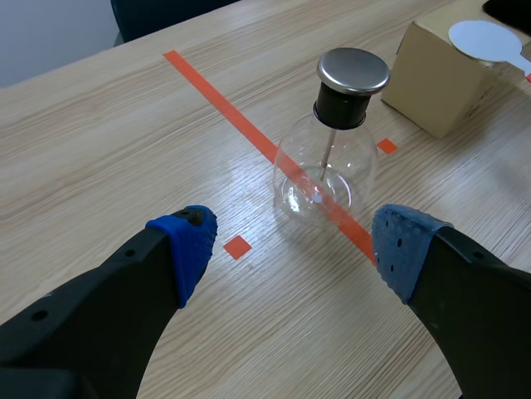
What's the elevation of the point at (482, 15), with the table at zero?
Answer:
10.4 centimetres.
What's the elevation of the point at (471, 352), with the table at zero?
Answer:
19.5 centimetres.
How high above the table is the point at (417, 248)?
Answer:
19.3 centimetres.
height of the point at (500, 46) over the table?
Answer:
10.4 centimetres.
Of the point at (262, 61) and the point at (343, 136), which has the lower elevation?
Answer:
The point at (262, 61).
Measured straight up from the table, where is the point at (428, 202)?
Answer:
0.0 centimetres.
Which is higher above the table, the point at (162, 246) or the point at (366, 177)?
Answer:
The point at (162, 246).
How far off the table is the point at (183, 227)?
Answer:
19.3 centimetres.
